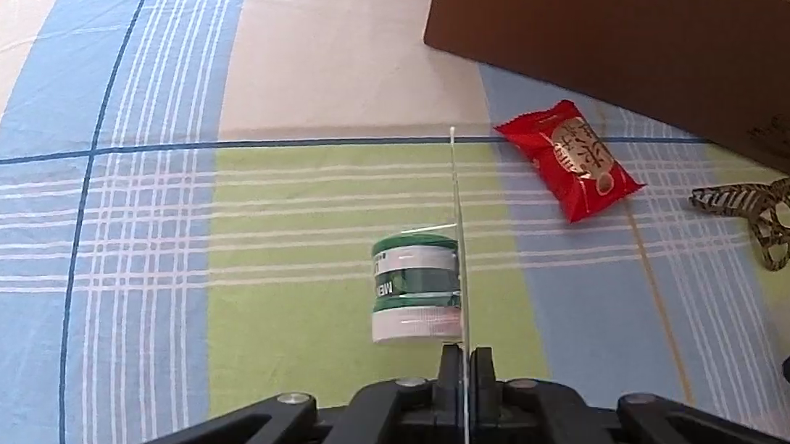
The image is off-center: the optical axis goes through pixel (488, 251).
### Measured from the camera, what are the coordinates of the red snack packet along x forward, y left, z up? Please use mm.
[273, -50, 37]

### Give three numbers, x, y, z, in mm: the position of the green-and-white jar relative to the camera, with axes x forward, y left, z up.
[147, 15, -12]

